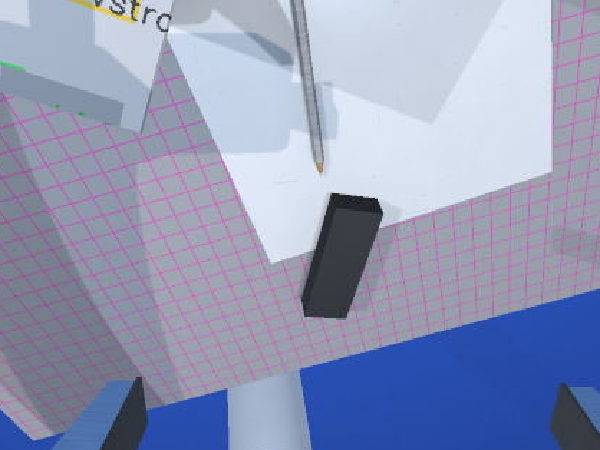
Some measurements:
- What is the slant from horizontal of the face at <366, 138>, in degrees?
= 0
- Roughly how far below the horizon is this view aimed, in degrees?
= 55
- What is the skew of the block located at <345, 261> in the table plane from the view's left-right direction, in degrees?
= 78
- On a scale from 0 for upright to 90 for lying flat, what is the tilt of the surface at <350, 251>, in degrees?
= 90
